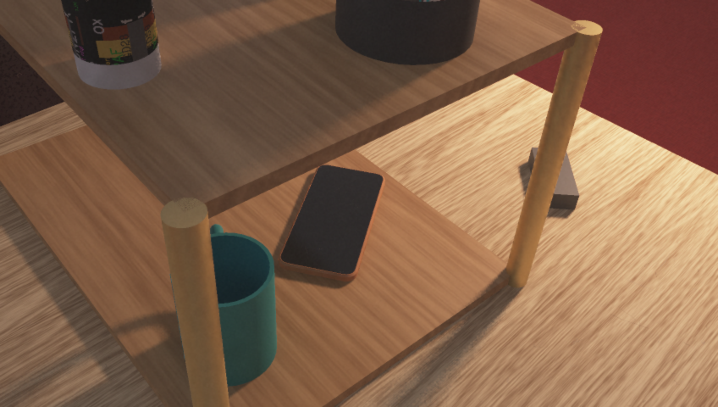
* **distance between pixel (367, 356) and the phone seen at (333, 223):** 14.1 centimeters
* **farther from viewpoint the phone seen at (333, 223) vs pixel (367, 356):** the phone seen at (333, 223)
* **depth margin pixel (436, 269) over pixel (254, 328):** 12.9 centimeters
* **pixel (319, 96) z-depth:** 39.6 centimeters
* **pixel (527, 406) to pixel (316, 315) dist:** 17.5 centimeters
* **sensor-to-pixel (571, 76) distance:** 48.9 centimeters
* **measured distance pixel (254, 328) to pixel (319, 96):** 18.1 centimeters
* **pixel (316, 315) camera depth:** 57.8 centimeters
